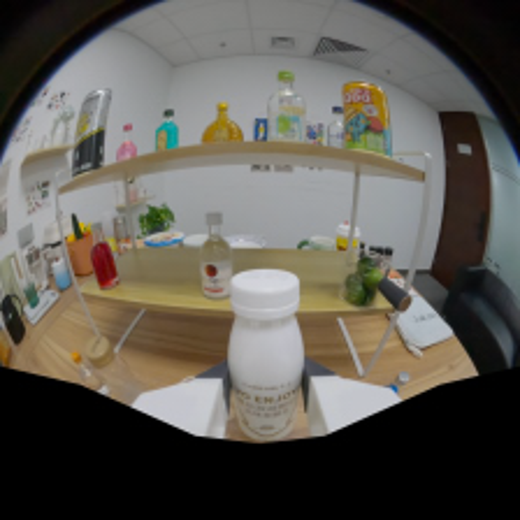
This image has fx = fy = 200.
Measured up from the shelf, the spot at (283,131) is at 18.5 cm.
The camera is 14.1 cm above the shelf.
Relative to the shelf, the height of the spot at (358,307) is 0.0 cm.
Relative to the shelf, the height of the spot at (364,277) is 4.0 cm.
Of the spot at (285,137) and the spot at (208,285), the spot at (208,285) is lower.
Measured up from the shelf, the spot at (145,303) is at 0.0 cm.
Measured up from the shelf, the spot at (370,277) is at 4.2 cm.
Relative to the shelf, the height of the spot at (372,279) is 4.0 cm.
